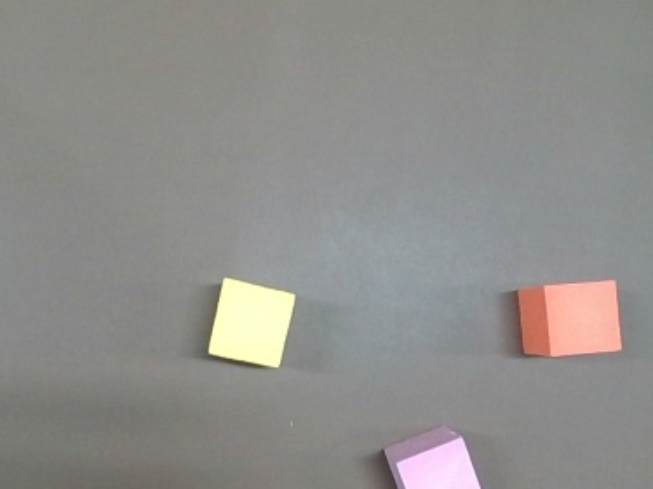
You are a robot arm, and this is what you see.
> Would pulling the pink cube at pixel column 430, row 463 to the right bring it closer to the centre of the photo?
no
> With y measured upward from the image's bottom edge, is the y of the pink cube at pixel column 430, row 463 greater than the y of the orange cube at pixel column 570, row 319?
no
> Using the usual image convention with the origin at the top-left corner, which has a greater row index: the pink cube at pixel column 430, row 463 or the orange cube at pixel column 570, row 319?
the pink cube
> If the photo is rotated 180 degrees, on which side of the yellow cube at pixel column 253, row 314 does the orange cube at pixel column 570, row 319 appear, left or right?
left
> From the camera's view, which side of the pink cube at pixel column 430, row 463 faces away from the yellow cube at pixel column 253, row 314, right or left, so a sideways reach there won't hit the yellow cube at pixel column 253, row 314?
right
